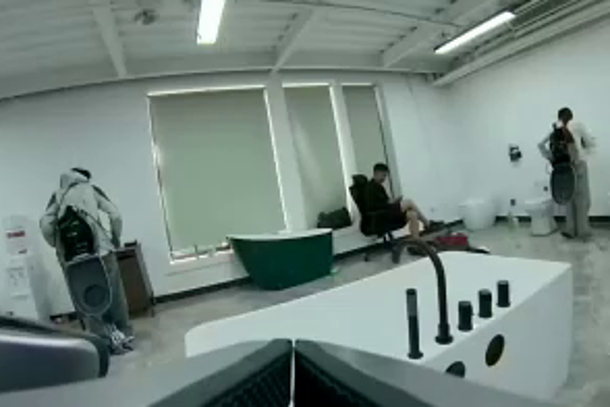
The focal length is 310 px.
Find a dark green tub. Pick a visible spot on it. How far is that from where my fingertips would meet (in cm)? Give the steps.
Where the fingertips would meet: pixel (268, 330), depth ≈ 10.7 cm
Dark green tub: pixel (279, 252), depth ≈ 338.2 cm
Forward = object depth - fingertip depth = 338.2 - 10.7 = 327.5 cm
Right of the fingertips ≈ -9.5 cm
Down from the fingertips ≈ 70.4 cm
Distance = sqrt(forward^2 + right^2 + down^2) = sqrt(327.5^2 + (-9.5)^2 + 70.4^2) = 335.1 cm
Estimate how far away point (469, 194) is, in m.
5.050
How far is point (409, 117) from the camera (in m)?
4.902
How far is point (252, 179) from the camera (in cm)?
411.7
